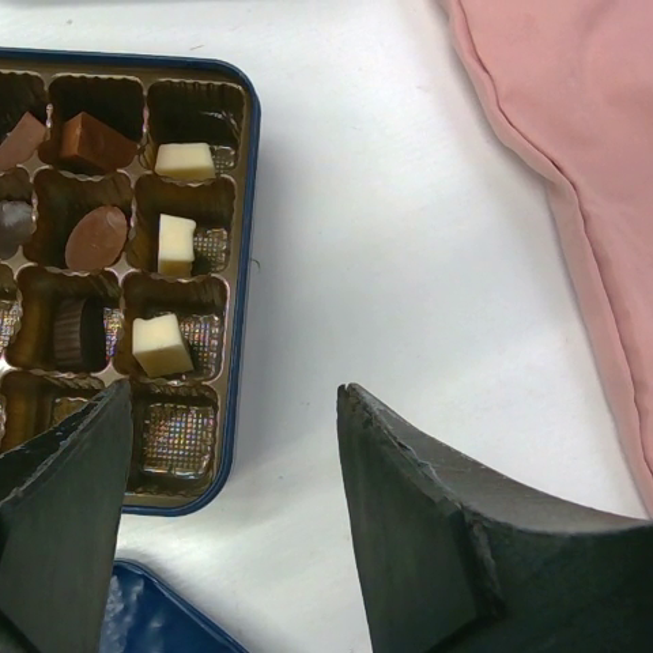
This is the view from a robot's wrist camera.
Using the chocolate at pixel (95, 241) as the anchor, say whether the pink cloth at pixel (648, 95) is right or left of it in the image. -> Right.
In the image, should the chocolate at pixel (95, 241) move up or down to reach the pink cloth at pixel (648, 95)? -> Up.
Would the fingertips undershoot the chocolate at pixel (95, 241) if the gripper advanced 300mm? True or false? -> False.
